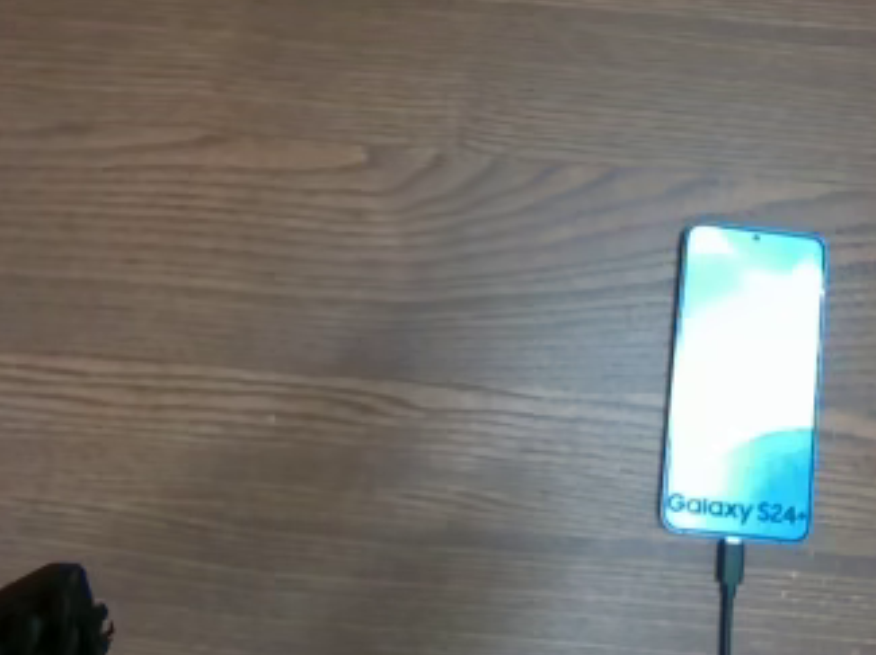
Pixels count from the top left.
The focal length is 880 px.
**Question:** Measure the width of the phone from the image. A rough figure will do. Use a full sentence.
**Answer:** The width of the phone is 8 cm.

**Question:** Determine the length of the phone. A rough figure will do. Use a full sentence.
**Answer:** Physically, the phone is about 15 cm in length.

